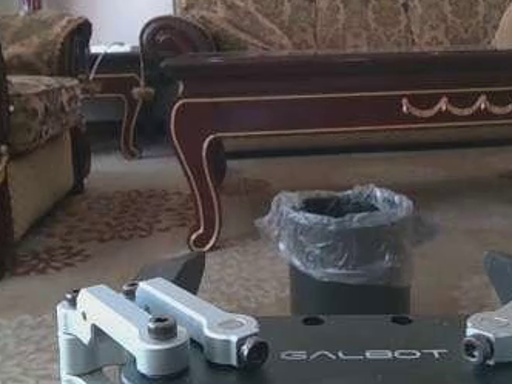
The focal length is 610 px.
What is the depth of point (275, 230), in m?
1.058
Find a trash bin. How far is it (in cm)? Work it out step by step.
Location: (346, 242)
Opposite edges: (279, 249), (410, 249)
Size in pixels = 410 − 279 = 131 px
Actual size ≈ 22.3 cm
Distance from the camera = focal length × actual size / size in pixels = 610 × 22.3 / 131 = 103.8 cm
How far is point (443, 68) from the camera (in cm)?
162.6
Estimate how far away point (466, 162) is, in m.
2.646
